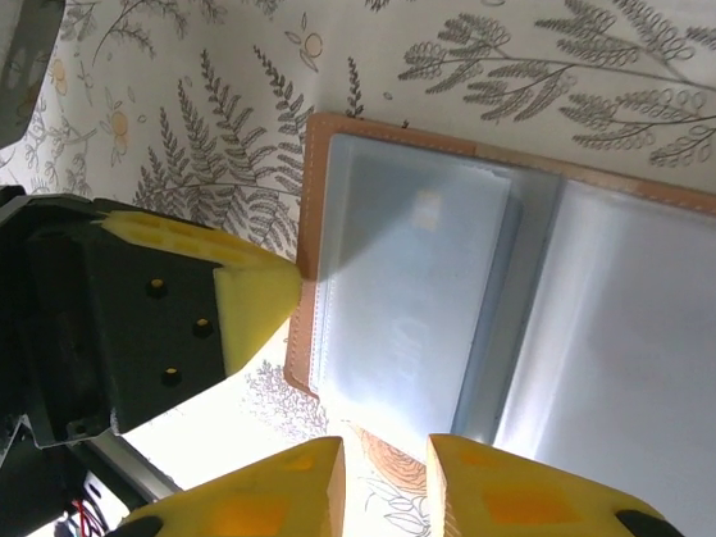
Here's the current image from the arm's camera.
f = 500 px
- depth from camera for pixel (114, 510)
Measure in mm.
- Roughly 336 mm.
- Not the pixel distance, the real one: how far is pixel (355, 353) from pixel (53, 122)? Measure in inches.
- approx 9.0 in
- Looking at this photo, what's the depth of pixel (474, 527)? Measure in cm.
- It's roughly 6.0 cm from the lens.
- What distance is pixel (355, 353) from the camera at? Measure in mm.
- Close to 169 mm.
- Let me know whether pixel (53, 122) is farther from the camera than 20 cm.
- yes
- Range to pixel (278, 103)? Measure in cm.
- 17.9 cm from the camera.
